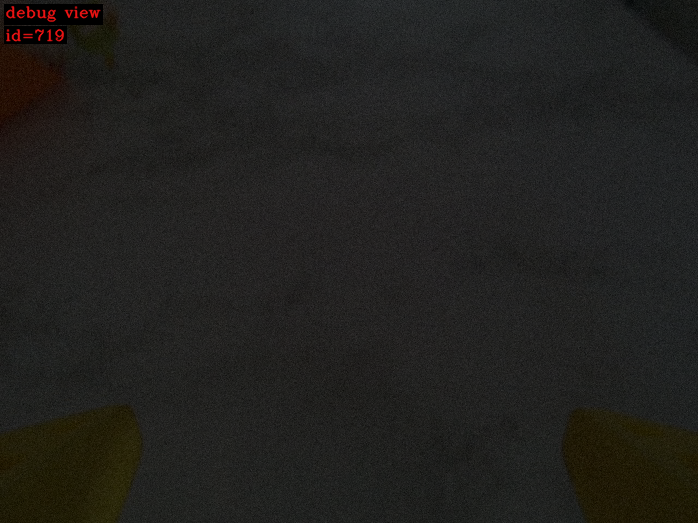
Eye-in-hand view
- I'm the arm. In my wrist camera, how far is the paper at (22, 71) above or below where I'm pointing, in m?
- up: 0.071 m
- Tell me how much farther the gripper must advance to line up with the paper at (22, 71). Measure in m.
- 0.185 m
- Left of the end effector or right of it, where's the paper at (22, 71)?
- left
